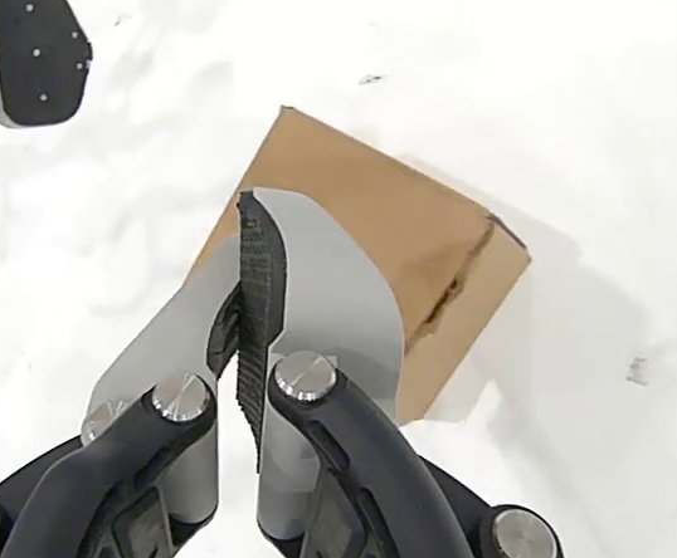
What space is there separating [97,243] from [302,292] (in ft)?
0.919

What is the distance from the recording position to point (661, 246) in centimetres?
22.7

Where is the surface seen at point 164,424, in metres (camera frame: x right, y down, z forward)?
(-0.025, 0.020, 0.081)

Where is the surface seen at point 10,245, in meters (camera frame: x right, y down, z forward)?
(-0.221, -0.018, 0.372)

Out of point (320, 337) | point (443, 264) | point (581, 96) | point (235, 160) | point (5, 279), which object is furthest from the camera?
point (5, 279)

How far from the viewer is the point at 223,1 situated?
31.5 centimetres

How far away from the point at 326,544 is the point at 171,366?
0.112ft

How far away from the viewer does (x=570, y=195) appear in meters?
0.240

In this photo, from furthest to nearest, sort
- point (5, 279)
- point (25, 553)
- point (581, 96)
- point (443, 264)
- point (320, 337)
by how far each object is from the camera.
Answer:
point (5, 279)
point (581, 96)
point (443, 264)
point (320, 337)
point (25, 553)

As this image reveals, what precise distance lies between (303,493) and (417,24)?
235 mm

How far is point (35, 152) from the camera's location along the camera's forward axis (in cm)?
36.9

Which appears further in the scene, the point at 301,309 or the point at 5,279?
the point at 5,279

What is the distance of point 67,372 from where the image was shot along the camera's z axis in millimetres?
341

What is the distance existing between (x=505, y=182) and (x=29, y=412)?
0.299 meters

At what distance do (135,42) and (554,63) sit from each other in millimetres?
238

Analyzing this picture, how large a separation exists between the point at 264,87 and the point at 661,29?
0.580 feet

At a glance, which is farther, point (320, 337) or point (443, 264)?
point (443, 264)

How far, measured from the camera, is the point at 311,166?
0.634 feet

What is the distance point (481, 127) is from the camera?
256 millimetres

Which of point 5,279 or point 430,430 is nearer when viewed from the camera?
point 430,430

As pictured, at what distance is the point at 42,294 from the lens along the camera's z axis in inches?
14.02

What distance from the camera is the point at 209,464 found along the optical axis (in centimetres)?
8.8

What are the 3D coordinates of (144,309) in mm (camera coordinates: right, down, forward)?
(-112, 20, 322)
